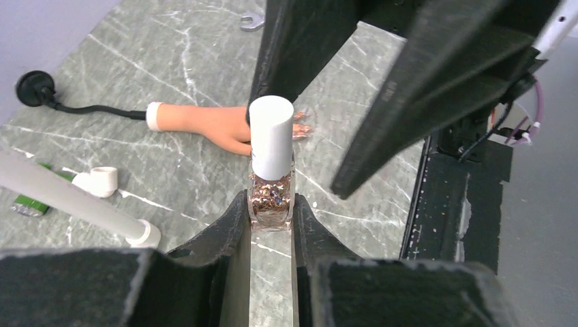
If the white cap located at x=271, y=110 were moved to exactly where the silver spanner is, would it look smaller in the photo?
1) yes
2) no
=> 1
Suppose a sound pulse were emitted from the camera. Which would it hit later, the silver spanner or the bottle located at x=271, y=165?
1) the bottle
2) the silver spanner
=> 2
